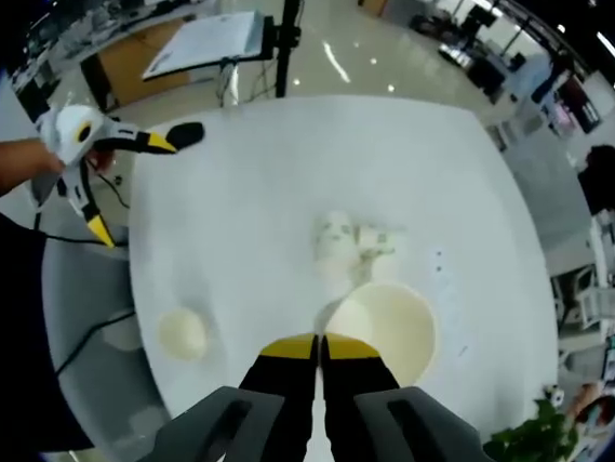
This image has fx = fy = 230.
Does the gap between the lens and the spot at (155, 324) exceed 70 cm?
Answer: No
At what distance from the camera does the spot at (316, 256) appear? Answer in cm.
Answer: 37.8
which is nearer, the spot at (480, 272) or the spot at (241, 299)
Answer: spot at (241, 299)
